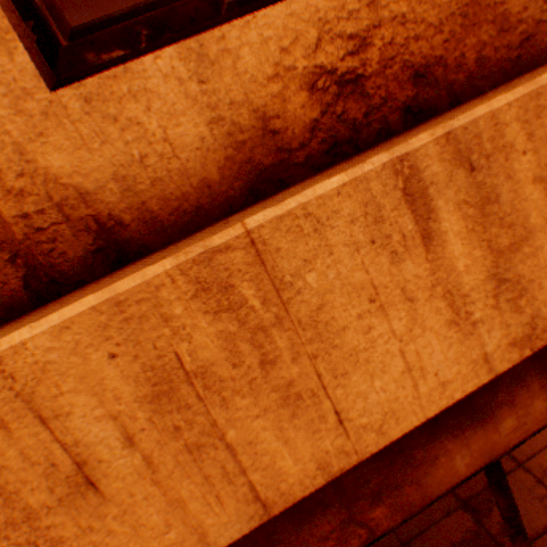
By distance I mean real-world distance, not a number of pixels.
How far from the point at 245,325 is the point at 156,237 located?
28 centimetres

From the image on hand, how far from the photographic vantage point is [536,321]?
1294 mm

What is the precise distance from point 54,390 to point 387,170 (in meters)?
0.81

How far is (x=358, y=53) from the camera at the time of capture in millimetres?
1157

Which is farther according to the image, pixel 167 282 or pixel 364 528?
pixel 364 528

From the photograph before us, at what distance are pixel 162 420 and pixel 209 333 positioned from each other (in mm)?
213

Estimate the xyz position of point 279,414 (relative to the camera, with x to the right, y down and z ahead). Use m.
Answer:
(0.02, 0.32, 1.19)

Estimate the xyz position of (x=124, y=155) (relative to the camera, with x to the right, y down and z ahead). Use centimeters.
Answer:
(-30, -25, 111)

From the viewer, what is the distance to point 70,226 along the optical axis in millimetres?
1128

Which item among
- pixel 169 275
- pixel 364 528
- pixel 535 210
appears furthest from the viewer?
pixel 364 528

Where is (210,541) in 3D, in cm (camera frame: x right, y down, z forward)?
(-14, 63, 123)

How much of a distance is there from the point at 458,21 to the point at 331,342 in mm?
841

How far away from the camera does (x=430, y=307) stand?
1.21 meters

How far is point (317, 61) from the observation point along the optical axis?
3.75 feet

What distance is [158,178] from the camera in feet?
3.74

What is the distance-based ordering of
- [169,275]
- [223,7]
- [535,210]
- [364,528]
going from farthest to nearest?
[364,528] > [535,210] > [223,7] > [169,275]

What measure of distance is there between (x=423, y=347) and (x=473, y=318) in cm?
15

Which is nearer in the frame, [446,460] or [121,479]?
[121,479]

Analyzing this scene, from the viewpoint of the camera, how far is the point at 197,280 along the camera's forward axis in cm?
108

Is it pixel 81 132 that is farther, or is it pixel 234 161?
pixel 234 161

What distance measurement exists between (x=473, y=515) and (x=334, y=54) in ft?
12.0

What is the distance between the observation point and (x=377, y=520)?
1500 millimetres

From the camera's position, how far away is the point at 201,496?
3.93 feet
